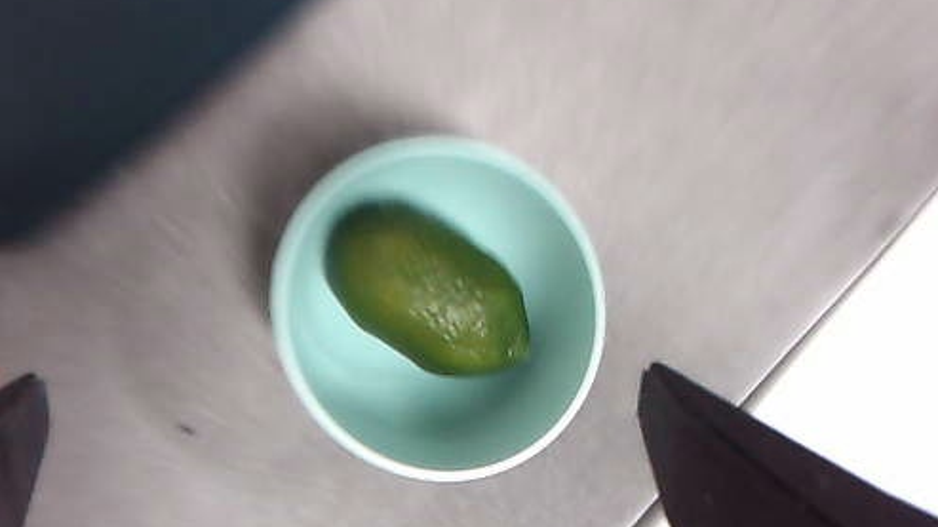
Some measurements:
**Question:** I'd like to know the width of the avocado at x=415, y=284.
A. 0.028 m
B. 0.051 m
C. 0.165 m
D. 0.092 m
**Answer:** B.

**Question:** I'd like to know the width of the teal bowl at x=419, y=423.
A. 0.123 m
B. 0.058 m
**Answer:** A.

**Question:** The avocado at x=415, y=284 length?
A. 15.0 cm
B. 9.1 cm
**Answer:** B.

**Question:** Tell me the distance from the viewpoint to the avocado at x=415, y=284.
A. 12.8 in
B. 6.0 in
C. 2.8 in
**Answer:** A.

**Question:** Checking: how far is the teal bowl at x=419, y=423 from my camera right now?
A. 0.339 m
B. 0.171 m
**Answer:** A.

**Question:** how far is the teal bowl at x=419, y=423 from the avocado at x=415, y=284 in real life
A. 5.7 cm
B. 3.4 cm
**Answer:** A.

